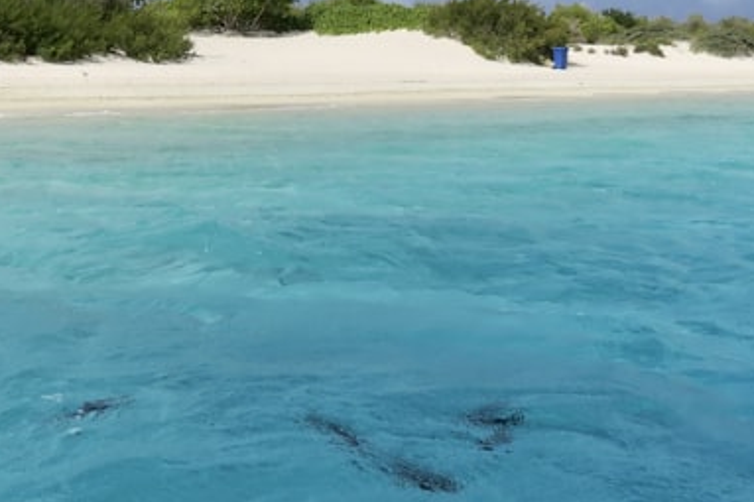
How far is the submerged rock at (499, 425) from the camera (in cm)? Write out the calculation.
Endpoints: (465, 420), (525, 420)
True size ≈ 29.2 cm
Apparent size = 525 − 465 = 60 px
Focal length ≈ 1240 px
Depth = focal length × true size ÷ apparent size = 1240 × 29.2 ÷ 60 = 603.5 cm
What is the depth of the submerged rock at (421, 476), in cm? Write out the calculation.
Endpoints: (385, 463), (456, 492)
True size ≈ 33.4 cm
Apparent size = √((456 − 385)² + (492 − 463)²) = 77 px
Depth = focal length × true size ÷ apparent size = 1240 × 33.4 ÷ 77 = 537.9 cm
